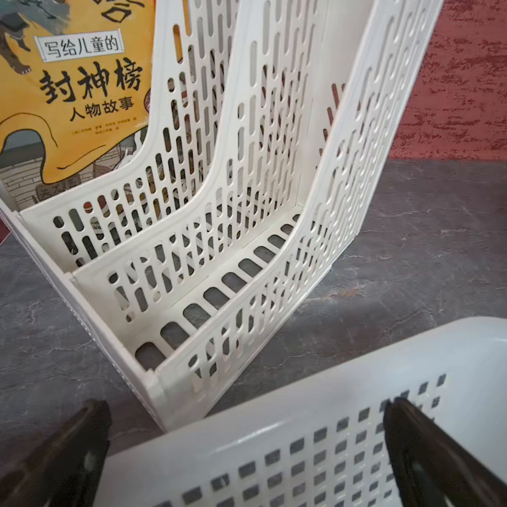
How far must I push the gripper forward so the fingertips line up with the white slotted file rack at 239,246 (centimetres)?
Answer:
20.1 cm
what sideways move puts the gripper in line with the white slotted file rack at 239,246 (centimetres)?
Answer:
left: 0.7 cm
